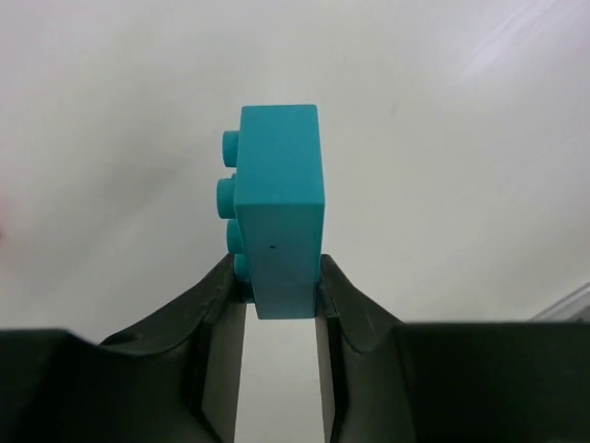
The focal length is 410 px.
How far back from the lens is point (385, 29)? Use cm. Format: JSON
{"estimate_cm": 21.1}
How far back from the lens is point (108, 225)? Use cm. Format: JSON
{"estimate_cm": 25.4}
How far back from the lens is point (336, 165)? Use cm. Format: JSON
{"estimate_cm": 24.5}
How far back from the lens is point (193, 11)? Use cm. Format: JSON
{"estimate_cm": 20.2}
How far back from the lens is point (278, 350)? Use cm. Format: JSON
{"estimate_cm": 31.1}
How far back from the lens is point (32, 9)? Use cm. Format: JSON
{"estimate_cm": 19.8}
